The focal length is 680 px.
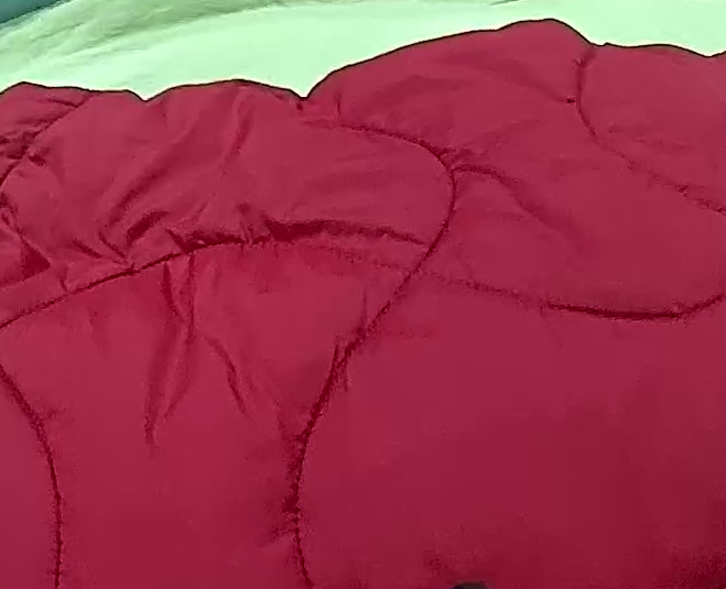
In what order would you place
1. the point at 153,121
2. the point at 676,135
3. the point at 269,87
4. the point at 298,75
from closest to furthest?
the point at 676,135 → the point at 153,121 → the point at 269,87 → the point at 298,75

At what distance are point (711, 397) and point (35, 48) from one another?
55.1 centimetres

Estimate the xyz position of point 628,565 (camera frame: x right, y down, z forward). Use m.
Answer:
(0.061, 0.056, 0.134)

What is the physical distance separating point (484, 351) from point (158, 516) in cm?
8.9

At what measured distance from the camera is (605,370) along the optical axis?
0.163m

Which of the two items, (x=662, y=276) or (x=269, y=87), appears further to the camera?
(x=269, y=87)

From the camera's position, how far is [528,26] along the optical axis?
0.309 metres

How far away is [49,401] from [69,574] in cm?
5.2

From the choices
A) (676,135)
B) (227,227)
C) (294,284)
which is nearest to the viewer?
(294,284)

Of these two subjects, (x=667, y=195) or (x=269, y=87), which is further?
(x=269, y=87)

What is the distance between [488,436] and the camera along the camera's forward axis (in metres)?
0.154

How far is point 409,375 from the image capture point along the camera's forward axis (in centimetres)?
16.7

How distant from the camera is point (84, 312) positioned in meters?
0.196

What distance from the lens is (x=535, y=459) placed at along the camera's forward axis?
0.148m

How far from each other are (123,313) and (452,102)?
0.513 ft

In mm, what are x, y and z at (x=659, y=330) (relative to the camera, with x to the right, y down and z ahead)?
(81, 7, 171)

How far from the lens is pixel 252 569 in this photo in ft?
0.453

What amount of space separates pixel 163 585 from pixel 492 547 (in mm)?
73

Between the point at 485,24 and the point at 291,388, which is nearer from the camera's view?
the point at 291,388

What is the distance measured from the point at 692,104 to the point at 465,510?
221mm

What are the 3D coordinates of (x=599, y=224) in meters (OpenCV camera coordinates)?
(0.074, -0.023, 0.202)

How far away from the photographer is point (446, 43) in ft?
0.974

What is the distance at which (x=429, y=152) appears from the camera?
0.254 metres
